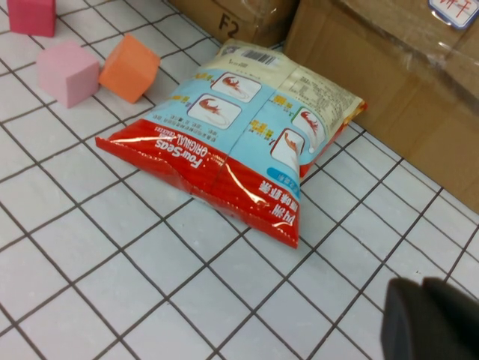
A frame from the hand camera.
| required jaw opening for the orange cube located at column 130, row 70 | 4.2 cm |
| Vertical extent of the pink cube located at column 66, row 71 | 3.4 cm |
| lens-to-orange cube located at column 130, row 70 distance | 38.2 cm |
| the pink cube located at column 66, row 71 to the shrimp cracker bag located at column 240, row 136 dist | 15.0 cm |
